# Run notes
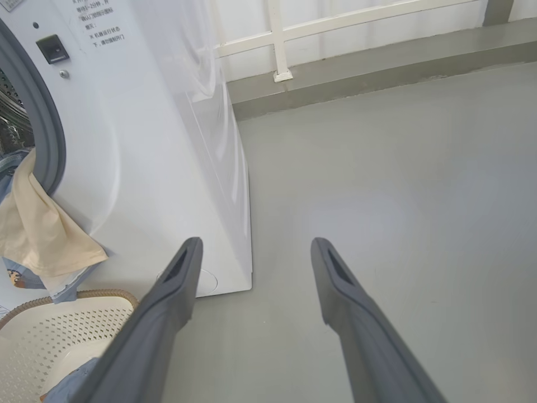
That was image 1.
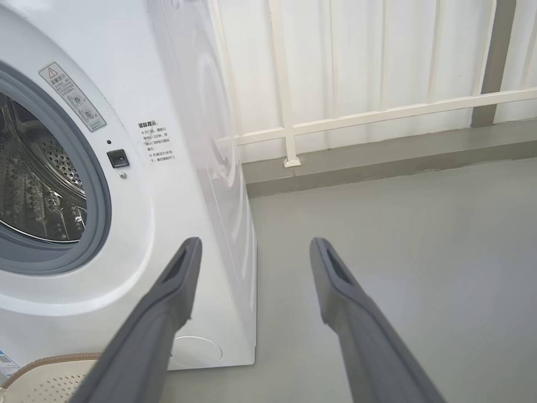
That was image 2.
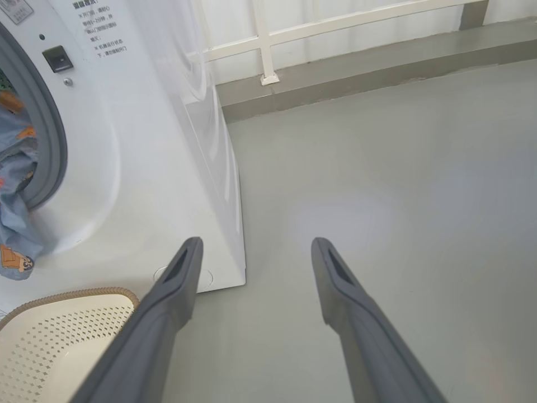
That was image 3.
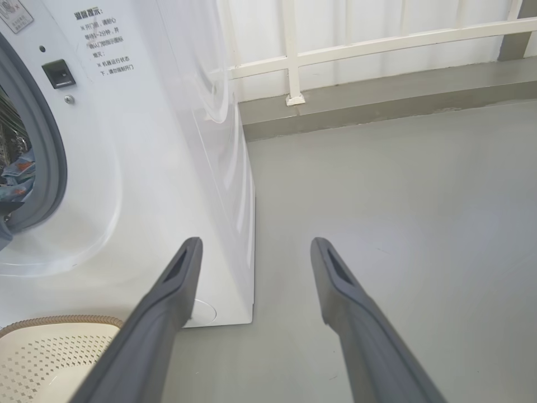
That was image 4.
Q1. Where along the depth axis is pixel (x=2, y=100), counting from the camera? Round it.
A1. 22 inches

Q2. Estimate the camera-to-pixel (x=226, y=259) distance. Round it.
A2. 14 inches

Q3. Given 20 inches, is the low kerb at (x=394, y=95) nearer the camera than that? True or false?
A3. False

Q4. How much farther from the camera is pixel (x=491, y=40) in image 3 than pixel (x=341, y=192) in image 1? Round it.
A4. 14 inches

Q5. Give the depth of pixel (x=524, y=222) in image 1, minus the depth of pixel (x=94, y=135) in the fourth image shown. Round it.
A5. 11 inches

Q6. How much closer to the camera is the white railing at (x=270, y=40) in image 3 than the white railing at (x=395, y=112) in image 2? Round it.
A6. 6 inches

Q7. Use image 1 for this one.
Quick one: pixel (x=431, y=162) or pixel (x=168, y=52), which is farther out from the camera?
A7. Pixel (x=431, y=162)

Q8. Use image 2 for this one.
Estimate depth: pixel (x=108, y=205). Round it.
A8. 14 inches

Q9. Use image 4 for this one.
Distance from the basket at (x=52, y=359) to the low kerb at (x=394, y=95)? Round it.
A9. 46 inches

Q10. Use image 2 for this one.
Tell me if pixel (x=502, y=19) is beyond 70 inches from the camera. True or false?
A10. False

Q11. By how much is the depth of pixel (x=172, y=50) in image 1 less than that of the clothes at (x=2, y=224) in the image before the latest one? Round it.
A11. 3 inches

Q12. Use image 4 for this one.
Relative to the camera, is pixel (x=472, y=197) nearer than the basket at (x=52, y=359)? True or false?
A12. False

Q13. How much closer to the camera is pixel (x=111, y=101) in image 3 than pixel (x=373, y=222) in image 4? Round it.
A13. 15 inches

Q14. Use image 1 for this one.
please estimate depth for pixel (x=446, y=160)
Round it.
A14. 27 inches

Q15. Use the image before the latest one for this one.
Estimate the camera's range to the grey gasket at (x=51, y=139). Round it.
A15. 12 inches

